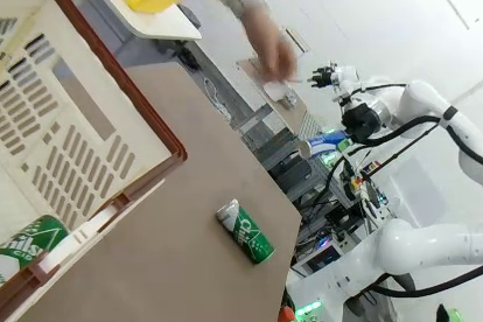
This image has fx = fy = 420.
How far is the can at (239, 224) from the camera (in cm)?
83.4
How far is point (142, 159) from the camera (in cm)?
40.7
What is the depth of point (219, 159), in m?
1.002
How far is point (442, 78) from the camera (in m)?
4.132
